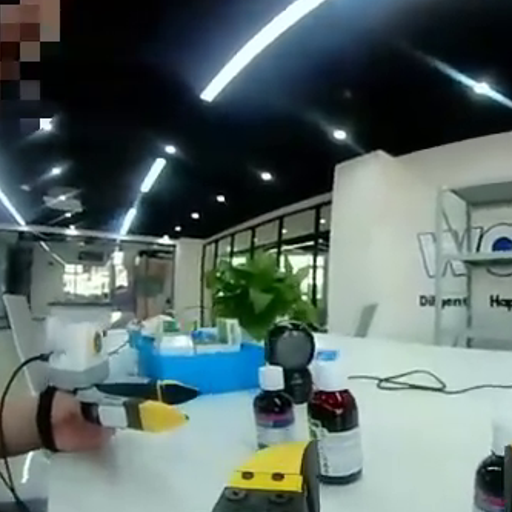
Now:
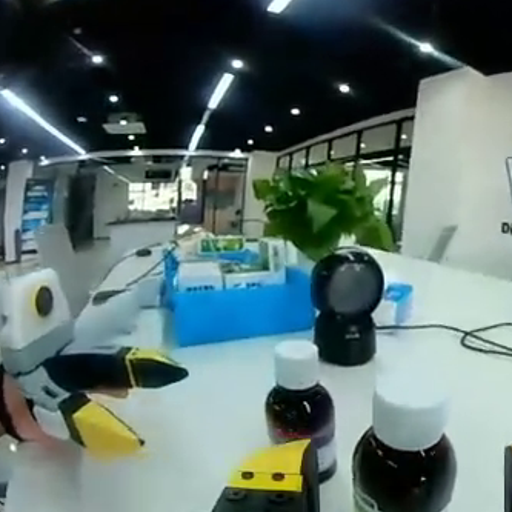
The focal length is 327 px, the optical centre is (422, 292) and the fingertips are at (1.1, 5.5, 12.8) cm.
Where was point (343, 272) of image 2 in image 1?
[285, 338]
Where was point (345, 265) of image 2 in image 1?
[286, 332]
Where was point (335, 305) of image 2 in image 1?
[282, 361]
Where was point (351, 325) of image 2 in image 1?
[294, 373]
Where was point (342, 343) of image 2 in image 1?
[289, 388]
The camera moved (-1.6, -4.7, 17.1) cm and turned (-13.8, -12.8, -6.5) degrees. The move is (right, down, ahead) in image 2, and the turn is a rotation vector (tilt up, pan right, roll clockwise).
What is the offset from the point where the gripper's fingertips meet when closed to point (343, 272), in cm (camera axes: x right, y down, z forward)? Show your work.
Match in image 1: (285, 338)
Lens distortion: too large to triangulate
Depth ≈ 36.3 cm
Right of the camera = (x − centre x) × depth / focal length = (343 − 422) × 36.3 / 327 = -8.8 cm
Down from the camera = (y − centre y) × depth / focal length = (272 − 292) × 36.3 / 327 = -2.2 cm
From the fingertips = (right, down, depth) − fingertips = (-8.8, -2.2, 36.3) − (1.1, 5.5, 12.8) = (-9.9, -7.7, 23.5) cm
Between the fingers? no
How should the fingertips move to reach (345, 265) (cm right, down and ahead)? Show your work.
Match in image 1: (286, 332)
Lens distortion: too large to triangulate
Depth ≈ 36.3 cm
Right of the camera ≈ -8.7 cm
Down from the camera ≈ -3.1 cm
From the fingertips = (right, down, depth) − fingertips = (-8.7, -3.1, 36.3) − (1.1, 5.5, 12.8) = (-9.8, -8.6, 23.5) cm
Between the fingers? no
